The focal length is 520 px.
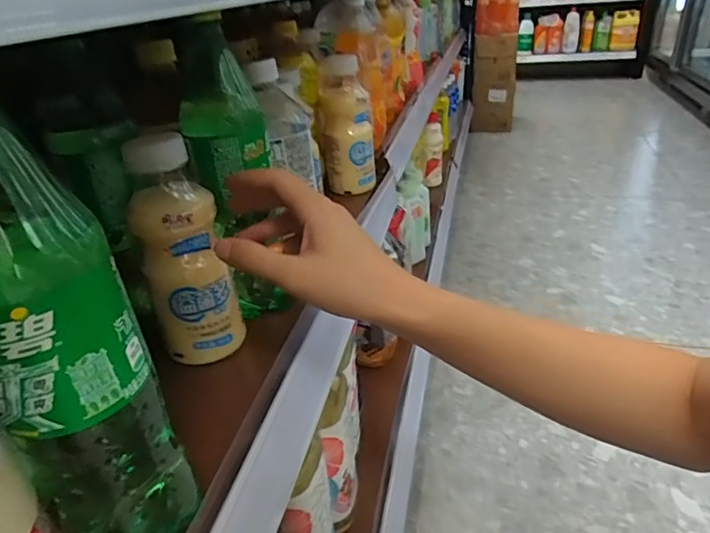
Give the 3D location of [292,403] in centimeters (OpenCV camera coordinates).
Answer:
(-4.7, 10.3, 38.8)

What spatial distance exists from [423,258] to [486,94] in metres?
1.709

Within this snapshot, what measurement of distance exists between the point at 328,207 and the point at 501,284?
42.17 inches

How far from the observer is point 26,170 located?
18.3 cm

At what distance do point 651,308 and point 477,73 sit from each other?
161.1 cm

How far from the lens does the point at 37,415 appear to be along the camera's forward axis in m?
0.193

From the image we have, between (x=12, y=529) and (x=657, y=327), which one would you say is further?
(x=657, y=327)

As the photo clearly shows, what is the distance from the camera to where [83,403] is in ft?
0.645

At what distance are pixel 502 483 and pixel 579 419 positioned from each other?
1.688ft

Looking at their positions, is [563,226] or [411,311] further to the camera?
[563,226]

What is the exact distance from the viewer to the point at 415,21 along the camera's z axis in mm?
1074

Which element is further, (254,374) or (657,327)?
(657,327)

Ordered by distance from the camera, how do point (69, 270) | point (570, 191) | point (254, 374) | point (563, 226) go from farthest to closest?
point (570, 191)
point (563, 226)
point (254, 374)
point (69, 270)

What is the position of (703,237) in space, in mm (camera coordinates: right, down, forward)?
(987, -82, 1459)

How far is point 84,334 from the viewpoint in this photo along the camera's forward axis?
0.193m

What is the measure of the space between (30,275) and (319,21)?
0.695 metres

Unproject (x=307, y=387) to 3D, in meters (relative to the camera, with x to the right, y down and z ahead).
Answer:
(-0.036, 0.092, 0.392)

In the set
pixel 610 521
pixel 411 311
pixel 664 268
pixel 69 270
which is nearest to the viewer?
pixel 69 270

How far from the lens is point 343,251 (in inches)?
12.13

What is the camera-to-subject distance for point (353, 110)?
61.9cm

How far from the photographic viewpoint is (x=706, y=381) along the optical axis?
1.042 ft

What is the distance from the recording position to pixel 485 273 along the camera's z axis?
1360mm

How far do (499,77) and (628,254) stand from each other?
4.473 ft
